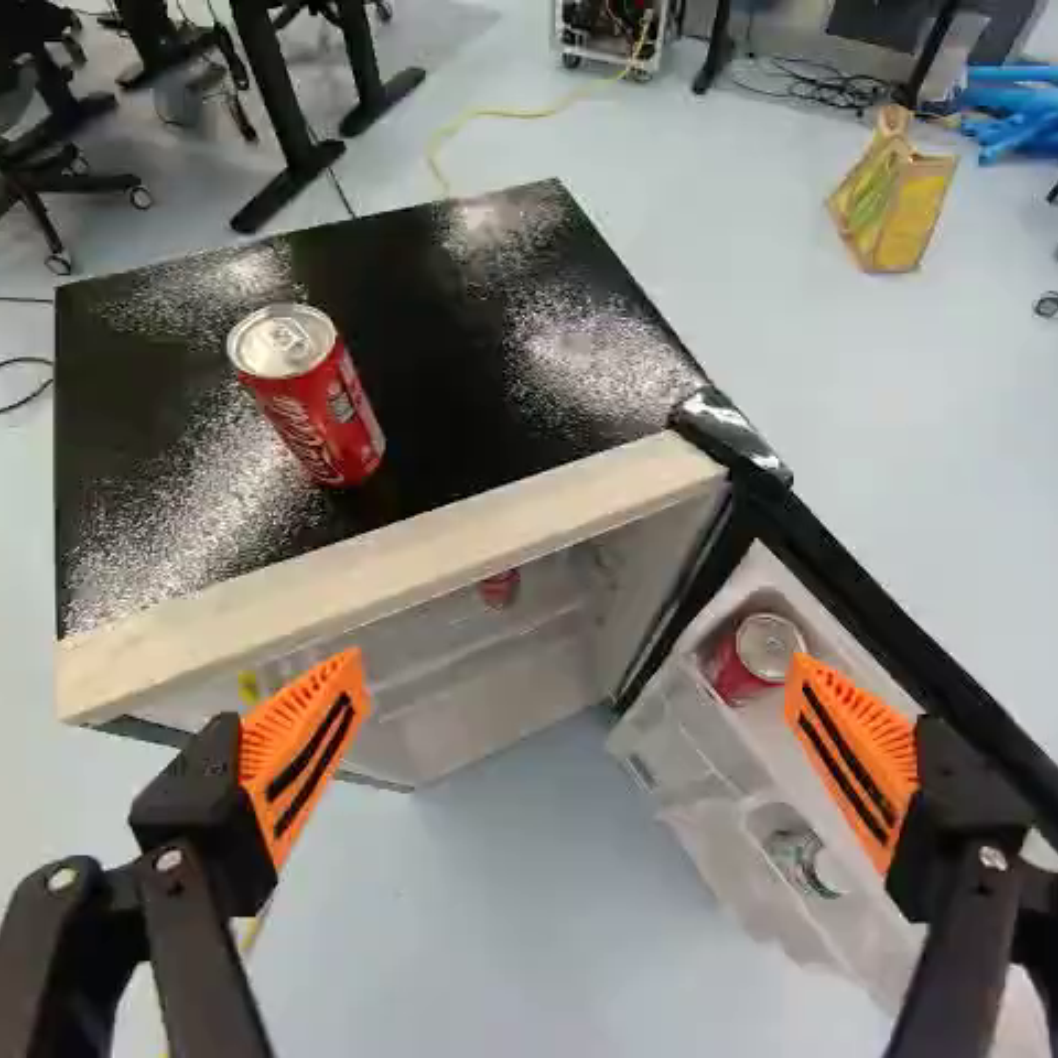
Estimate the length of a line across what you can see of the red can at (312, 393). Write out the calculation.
True size ≈ 5.8 cm
Edge pixels: (271, 422), (354, 364)
Apparent size = √((354 − 271)² + (422 − 364)²) = 101 px
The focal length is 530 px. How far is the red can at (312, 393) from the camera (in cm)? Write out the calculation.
Distance from the camera = focal length × true size ÷ apparent size = 530 × 5.8 ÷ 101 = 30.4 cm
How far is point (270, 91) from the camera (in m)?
1.617
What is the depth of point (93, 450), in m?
0.368
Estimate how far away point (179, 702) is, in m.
0.332
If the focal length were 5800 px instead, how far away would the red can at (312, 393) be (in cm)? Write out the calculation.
Distance from the camera = focal length × true size ÷ apparent size = 5800 × 5.8 ÷ 101 = 333.1 cm
